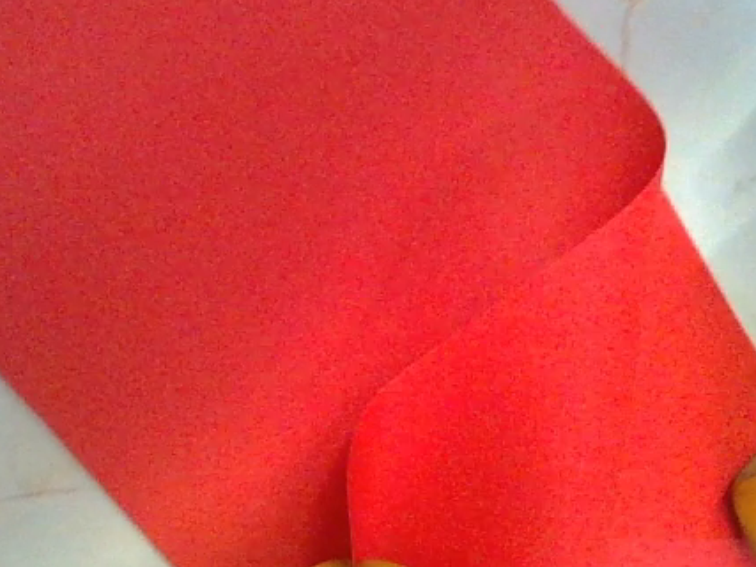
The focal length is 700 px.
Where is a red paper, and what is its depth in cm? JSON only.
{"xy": [209, 170], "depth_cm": 9.6}
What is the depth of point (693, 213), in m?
0.122
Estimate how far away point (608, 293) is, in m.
0.116
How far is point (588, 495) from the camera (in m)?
0.115
